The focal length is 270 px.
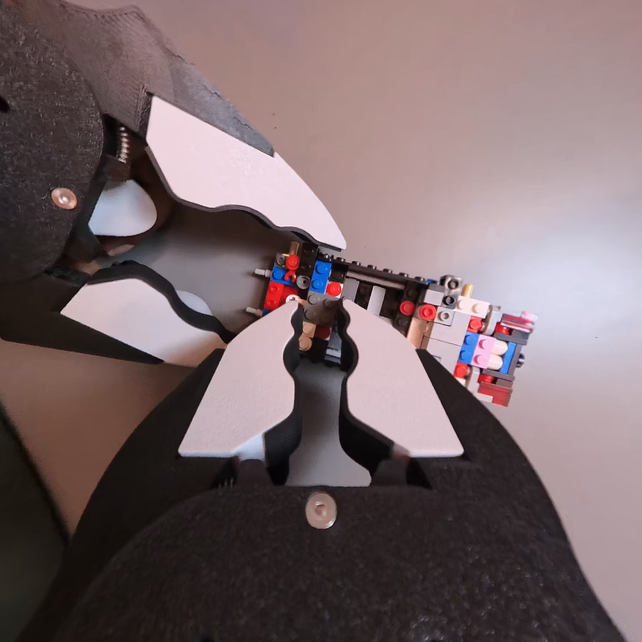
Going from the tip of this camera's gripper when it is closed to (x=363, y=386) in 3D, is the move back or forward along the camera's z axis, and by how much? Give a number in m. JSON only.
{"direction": "back", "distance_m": 0.064}

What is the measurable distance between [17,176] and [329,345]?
12.9 centimetres

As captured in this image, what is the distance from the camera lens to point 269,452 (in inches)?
2.73

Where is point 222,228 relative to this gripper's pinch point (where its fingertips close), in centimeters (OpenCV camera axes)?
(-6.0, -4.8, 2.1)

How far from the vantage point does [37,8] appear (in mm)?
68

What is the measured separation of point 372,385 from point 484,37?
0.197m

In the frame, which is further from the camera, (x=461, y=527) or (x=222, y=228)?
(x=222, y=228)

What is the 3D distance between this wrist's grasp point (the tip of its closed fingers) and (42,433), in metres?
0.215

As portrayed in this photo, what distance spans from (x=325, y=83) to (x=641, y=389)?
0.246 meters

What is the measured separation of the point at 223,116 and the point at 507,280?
158mm

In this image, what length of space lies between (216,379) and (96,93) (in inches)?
3.54

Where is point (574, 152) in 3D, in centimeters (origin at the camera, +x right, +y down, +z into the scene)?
(13.6, -9.0, 14.4)

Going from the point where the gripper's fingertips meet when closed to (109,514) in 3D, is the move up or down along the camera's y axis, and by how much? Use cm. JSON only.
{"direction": "down", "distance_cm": 4.6}

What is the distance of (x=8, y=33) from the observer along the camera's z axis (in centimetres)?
6.5

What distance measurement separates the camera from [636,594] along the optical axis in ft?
0.508

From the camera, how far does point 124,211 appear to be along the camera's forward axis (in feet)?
0.360

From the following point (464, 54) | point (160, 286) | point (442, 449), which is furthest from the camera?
point (464, 54)

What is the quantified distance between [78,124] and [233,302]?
10.3cm

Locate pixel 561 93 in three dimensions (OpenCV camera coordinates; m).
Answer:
(0.128, -0.121, 0.143)

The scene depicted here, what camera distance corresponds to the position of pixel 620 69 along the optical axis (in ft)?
0.458

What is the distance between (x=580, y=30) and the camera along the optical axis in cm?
14.0

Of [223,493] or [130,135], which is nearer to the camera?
[223,493]

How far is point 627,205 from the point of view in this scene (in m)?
0.144

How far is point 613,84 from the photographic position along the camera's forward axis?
0.140 meters

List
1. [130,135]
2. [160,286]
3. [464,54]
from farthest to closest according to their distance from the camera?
[464,54] > [160,286] > [130,135]

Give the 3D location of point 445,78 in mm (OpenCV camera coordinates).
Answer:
(68, -133, 148)

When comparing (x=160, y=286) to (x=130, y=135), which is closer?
(x=130, y=135)
